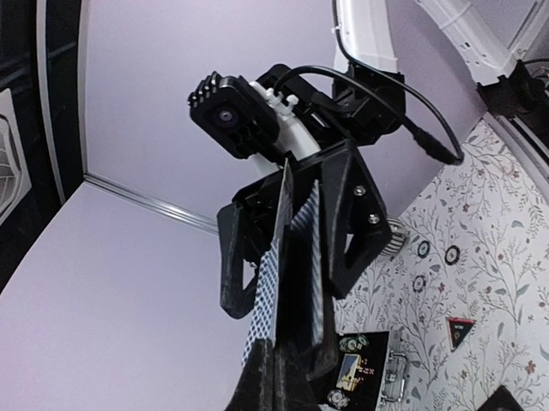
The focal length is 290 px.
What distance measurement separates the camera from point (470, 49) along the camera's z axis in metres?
0.292

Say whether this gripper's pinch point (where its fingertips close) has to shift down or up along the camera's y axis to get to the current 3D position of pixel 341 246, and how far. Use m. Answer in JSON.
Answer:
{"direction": "up", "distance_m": 0.031}

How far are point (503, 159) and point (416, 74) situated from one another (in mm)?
243

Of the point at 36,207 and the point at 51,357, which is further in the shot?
the point at 36,207

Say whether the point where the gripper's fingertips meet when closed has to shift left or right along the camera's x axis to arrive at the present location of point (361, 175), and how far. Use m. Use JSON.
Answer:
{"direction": "right", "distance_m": 0.051}

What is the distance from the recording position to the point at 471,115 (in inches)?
21.03

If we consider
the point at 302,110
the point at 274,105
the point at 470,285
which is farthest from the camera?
the point at 470,285

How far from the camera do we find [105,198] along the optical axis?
869 mm

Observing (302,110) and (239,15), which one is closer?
(302,110)

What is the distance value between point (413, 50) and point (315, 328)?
577mm

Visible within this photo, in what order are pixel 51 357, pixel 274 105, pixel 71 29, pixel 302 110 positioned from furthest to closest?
pixel 71 29
pixel 51 357
pixel 302 110
pixel 274 105

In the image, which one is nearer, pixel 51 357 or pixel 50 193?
pixel 51 357

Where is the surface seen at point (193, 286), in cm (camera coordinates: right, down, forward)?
(-22.5, 24.1, 79.1)

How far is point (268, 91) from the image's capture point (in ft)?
0.575

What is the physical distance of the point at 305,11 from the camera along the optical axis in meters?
0.488

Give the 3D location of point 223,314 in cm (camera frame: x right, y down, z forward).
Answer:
(-13.6, 31.3, 76.5)

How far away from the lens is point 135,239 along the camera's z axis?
0.819m

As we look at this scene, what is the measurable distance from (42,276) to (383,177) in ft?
3.122

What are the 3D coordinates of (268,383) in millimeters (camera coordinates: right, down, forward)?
(-1, 48, 67)

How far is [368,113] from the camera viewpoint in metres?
0.240

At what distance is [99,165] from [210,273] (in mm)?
508

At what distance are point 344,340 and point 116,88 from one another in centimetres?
87.9

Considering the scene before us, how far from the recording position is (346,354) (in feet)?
2.114

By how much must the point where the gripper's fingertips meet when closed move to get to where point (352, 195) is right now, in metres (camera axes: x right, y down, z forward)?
(0.042, -0.055, 0.056)

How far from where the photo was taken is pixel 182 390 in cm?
58.8

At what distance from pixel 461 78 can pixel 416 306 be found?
1.598 feet

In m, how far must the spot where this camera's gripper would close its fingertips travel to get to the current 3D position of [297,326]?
0.020
